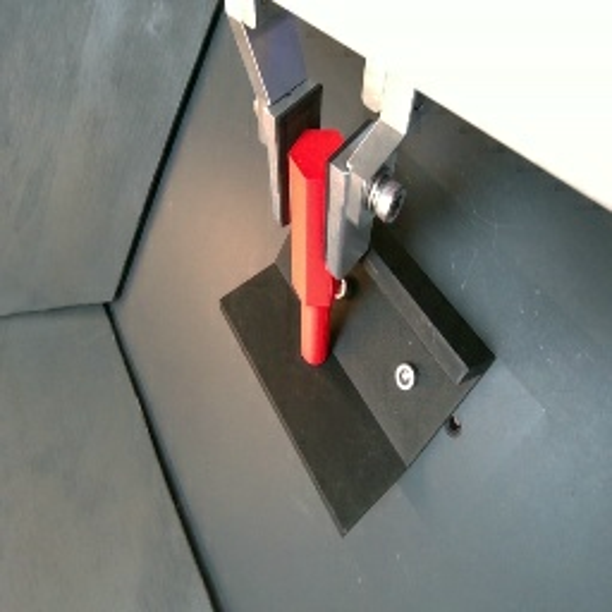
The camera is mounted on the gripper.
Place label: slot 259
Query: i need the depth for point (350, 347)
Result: Approx. 0.204 meters
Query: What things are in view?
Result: Gripper fingers, red peg, black angled block, screws, dark panels
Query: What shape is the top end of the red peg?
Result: The top end of the red peg is hexagonal.
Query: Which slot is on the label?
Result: Slot 259
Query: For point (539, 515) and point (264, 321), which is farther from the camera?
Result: Point (264, 321)
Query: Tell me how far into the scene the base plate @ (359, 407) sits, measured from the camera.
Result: Approx. 0.197 meters
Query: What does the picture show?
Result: A gripper holds a red peg upright at a black angled block fixed to a dark grey surface.
